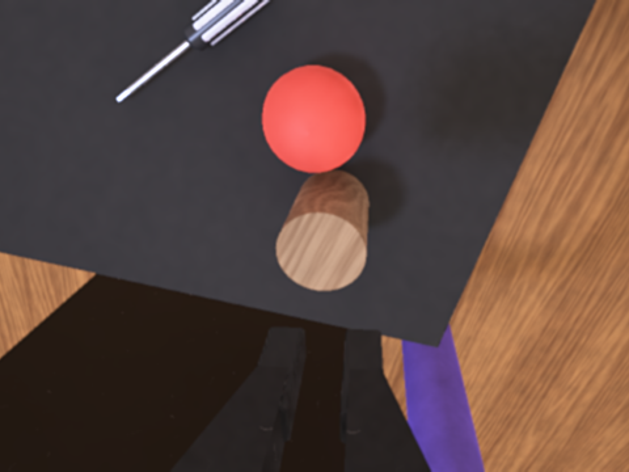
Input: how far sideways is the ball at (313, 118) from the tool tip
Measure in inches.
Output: Left by 0.6 inches
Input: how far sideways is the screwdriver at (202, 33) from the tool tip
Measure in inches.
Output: Left by 3.1 inches
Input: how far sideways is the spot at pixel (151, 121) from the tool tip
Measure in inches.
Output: Left by 5.0 inches
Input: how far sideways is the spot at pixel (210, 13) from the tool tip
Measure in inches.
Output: Left by 2.9 inches
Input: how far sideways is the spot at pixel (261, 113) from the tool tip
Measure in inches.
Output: Left by 2.1 inches
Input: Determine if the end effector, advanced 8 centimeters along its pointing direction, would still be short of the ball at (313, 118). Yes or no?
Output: Yes
